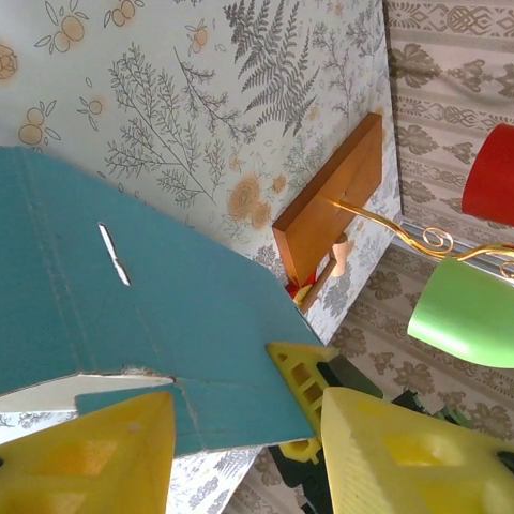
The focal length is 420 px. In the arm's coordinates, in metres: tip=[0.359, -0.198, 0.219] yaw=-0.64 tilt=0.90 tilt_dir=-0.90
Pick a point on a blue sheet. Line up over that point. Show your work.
Blue sheet: at (109, 290)
Spot straight below the gripper: (38, 259)
Offset right in the image ≈ 0.016 m
Offset up in the image ≈ -0.019 m
Image right, in the arm's axes = (cos(yaw), sin(yaw)) = (cos(-0.64), sin(-0.64)) = (0.802, -0.597)
Image up, in the arm's axes = (-sin(yaw), cos(yaw)) = (0.597, 0.802)
Move = offset right × image right + offset up × image up = 0.016 × (0.802, -0.597) + (-0.019) × (0.597, 0.802) = (0.001, -0.025) m
Goal = tip + move = (0.359, -0.198) + (0.001, -0.025) = (0.360, -0.223) m
Distance to move = √(0.001² + (-0.025)²) = 0.025 m
Lined up already (within 0.02 m)? 0.025 ≥ 0.02, so no
